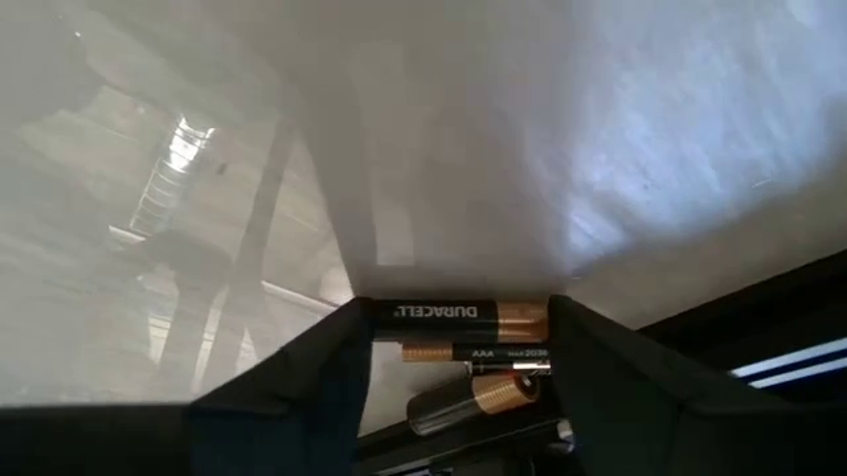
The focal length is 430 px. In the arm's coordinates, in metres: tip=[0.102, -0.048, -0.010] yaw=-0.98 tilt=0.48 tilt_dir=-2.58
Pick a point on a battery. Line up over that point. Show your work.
Battery: at (455, 314)
Going straight down, the gripper lands at: (461, 309)
Error right in the image ≈ -0.001 m
Error up in the image ≈ 0.002 m
Image right, in the arm's axes = (cos(yaw), sin(yaw)) = (cos(-0.98), sin(-0.98)) = (0.557, -0.830)
Image up, in the arm's axes = (-sin(yaw), cos(yaw)) = (0.830, 0.557)
Move = error right × image right + error up × image up = -0.001 × (0.557, -0.830) + 0.002 × (0.830, 0.557) = (0.001, 0.002) m
Goal = tip + move = (0.102, -0.048) + (0.001, 0.002) = (0.103, -0.046) m
Length of the move = √(0.001² + 0.002²) = 0.002 m
Lined up already (within 0.02 m)? 0.002 < 0.02, so yes
